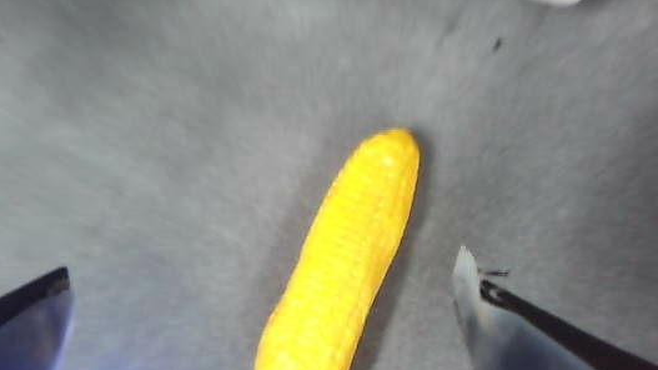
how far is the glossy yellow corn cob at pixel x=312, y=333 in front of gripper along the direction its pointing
7.2 cm
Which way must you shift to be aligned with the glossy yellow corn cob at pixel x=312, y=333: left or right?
right
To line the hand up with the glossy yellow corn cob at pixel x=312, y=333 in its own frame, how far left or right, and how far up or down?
1.8 cm right, 6.8 cm down
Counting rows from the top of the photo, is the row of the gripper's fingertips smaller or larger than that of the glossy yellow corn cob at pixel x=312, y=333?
smaller
